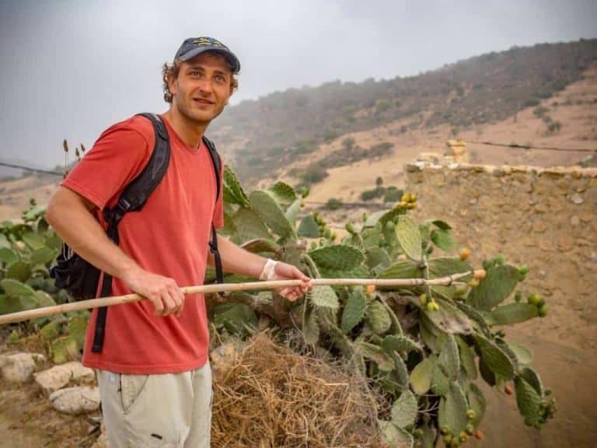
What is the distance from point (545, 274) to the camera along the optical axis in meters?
5.66

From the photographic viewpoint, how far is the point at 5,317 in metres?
1.34

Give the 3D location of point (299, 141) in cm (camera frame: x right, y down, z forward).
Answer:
(8, -547, 3294)

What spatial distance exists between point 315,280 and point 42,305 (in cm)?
326

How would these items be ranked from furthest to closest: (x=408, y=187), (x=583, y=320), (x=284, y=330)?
1. (x=408, y=187)
2. (x=583, y=320)
3. (x=284, y=330)

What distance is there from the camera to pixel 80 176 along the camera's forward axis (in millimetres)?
1301

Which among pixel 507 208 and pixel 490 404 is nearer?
pixel 490 404

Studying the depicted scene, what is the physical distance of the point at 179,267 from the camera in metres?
1.49

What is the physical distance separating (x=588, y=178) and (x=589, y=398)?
2244 mm

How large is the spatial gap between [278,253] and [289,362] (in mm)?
723

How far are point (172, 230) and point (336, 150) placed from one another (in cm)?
2657

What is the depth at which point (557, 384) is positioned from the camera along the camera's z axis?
15.0 feet

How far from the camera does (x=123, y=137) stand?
1.36m

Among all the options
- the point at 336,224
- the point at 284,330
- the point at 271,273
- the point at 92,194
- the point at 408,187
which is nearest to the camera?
the point at 92,194

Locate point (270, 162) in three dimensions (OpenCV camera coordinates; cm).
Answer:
(-168, -376, 3034)

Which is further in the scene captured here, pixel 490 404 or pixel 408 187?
pixel 408 187

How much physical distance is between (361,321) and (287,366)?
2.64 ft

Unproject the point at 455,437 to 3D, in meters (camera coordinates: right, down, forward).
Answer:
(0.88, 1.20, 2.80)

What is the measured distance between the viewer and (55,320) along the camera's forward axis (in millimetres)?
4066

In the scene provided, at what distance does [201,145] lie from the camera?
1.69 meters

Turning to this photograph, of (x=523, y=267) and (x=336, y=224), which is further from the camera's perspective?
(x=336, y=224)

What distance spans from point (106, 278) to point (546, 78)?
31.2 m

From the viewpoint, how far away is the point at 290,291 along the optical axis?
6.23ft
